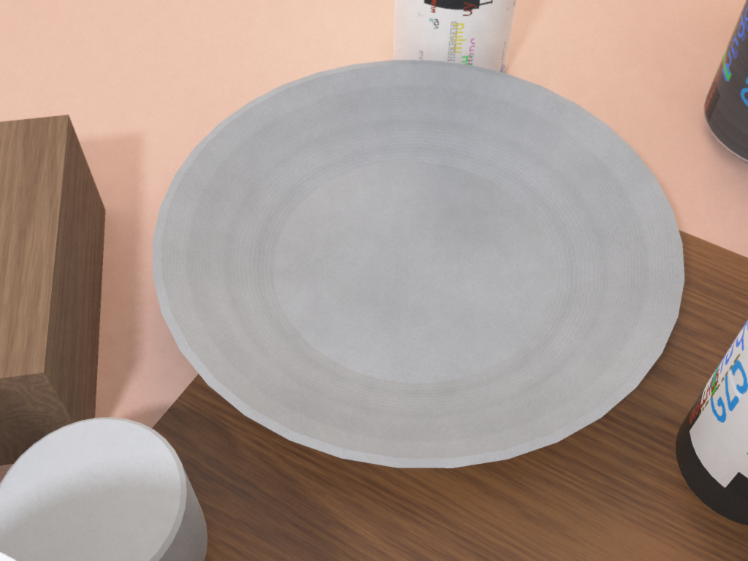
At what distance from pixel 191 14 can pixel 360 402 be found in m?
0.244

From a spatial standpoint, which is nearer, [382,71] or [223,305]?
[223,305]

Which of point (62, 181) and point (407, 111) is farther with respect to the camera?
point (407, 111)

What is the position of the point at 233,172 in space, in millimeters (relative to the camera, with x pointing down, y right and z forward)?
(-42, -55, 319)

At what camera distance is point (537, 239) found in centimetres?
31.5

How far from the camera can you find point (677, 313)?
10.59 inches

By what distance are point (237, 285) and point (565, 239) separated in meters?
0.125

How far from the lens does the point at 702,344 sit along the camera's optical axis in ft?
0.954

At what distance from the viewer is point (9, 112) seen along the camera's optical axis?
367 millimetres

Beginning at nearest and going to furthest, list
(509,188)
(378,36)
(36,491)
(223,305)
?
(36,491) → (223,305) → (509,188) → (378,36)

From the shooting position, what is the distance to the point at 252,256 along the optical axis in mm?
306

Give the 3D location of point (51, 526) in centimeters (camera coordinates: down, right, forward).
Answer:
(6.4, -8.4, 21.3)

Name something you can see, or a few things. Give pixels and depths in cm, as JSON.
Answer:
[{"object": "plate", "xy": [418, 264], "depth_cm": 30.8}]

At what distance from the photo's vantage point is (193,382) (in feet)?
0.923

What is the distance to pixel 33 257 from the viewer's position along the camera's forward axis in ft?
0.826

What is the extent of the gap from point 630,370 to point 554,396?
0.025 metres

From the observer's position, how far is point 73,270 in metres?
0.271

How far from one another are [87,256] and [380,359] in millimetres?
111
